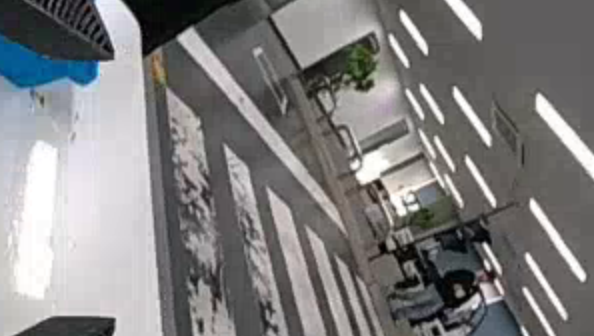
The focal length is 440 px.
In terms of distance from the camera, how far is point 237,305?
237.9 cm

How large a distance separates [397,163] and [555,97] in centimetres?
392.8

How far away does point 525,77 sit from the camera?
4.18 m

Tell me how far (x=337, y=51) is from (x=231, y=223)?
5.60m

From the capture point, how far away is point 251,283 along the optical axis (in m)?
2.69

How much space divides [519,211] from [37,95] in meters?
5.99

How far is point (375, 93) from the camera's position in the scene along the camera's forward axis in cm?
777.1

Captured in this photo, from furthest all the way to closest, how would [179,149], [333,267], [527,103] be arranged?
[333,267] > [527,103] > [179,149]

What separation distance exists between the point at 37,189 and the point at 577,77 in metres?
3.96

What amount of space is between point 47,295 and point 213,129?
3060 millimetres

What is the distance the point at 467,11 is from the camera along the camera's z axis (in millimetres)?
4695

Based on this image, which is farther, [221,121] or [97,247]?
[221,121]

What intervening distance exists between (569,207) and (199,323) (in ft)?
12.90

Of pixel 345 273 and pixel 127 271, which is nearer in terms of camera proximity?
pixel 127 271

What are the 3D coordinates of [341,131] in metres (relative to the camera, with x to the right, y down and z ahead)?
(0.754, -0.642, 7.725)

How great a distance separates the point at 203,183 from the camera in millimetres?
2731

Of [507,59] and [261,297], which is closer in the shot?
[261,297]

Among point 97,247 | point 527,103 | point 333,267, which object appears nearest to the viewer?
point 97,247

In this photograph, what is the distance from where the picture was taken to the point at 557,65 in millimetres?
3650

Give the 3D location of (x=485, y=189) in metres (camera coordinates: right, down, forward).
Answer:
(2.669, 0.307, 6.327)

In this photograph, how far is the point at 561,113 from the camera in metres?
3.87

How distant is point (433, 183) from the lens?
7668 millimetres

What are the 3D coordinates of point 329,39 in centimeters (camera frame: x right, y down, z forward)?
(54.2, -225.5, 774.4)
